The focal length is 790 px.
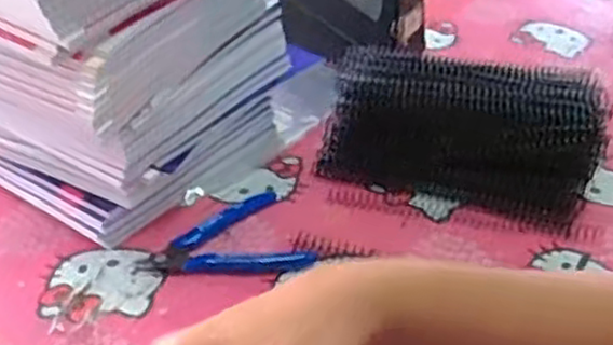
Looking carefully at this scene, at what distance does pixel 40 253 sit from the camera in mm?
579

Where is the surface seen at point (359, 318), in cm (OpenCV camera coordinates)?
(2.1, 5.6, 30.3)

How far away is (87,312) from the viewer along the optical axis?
533 millimetres

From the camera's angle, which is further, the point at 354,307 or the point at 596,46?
the point at 596,46

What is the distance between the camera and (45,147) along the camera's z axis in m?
0.589

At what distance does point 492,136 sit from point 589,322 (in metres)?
0.289

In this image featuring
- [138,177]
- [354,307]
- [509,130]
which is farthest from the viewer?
[509,130]

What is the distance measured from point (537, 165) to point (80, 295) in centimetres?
35.6

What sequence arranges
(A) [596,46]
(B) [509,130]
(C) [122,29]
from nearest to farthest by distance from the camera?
(C) [122,29], (B) [509,130], (A) [596,46]

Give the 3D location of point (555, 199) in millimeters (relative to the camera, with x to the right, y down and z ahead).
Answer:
(193, 21, 612)

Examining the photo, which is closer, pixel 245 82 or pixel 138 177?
pixel 138 177

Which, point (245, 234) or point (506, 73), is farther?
point (506, 73)

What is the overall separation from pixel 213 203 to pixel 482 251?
216 mm

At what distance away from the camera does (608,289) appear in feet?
1.189

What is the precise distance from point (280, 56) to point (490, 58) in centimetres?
29.3

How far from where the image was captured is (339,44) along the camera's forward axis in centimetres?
77.3

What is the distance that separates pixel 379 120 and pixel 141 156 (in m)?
0.200

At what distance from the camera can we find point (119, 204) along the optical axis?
1.878 ft

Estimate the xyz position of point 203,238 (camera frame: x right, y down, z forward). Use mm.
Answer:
(-78, 50, 596)

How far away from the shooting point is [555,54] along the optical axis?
84.6 cm

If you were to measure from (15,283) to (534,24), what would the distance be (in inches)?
24.22

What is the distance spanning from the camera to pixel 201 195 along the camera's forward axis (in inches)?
24.90

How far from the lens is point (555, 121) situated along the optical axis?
0.634 meters
